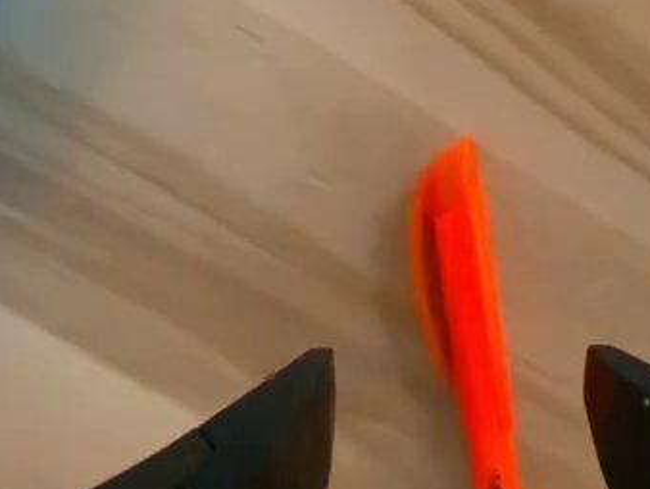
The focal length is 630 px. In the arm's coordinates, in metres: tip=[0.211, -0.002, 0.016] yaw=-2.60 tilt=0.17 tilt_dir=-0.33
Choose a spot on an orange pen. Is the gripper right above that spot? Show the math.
Orange pen: at (450, 237)
Going straight down, the gripper lands at: (474, 328)
Offset right in the picture ~ -0.005 m
Offset up in the picture ~ 0.019 m
Picture right, in the arm's axes = (cos(yaw), sin(yaw)) = (cos(-2.60), sin(-2.60)) = (-0.857, -0.516)
Picture up, in the arm's axes = (-sin(yaw), cos(yaw)) = (0.516, -0.857)
Move = offset right * picture right + offset up * picture up = -0.005 * (-0.857, -0.516) + 0.019 * (0.516, -0.857) = (0.014, -0.014) m
New position = tip + move = (0.211, -0.002) + (0.014, -0.014) = (0.225, -0.016) m
Length of the move = sqrt(0.014**2 + (-0.014)**2) = 0.01980 m
Lined up (within 0.02 m)? 0.01980 < 0.02, so yes
